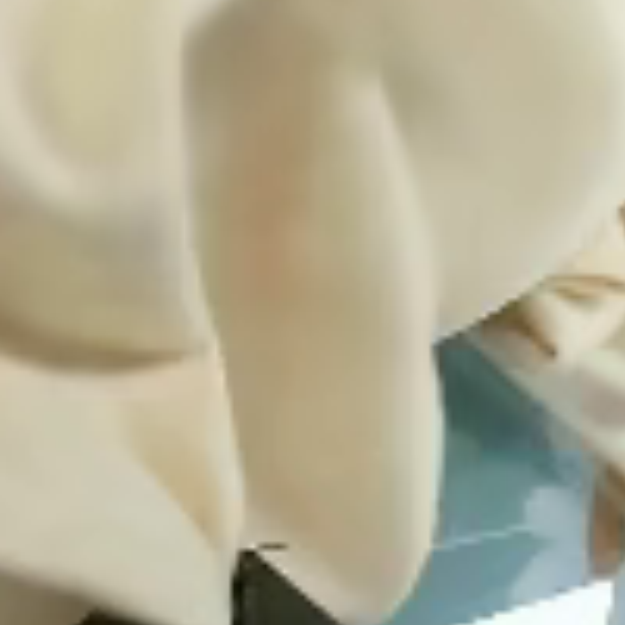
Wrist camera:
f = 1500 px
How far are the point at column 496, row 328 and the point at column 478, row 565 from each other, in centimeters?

6.4 cm

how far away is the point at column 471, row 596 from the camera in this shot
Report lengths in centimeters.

34.9 cm

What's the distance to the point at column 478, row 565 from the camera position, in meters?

0.349 m

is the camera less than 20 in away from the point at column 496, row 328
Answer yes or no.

yes

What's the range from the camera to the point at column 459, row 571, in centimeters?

34.2 cm

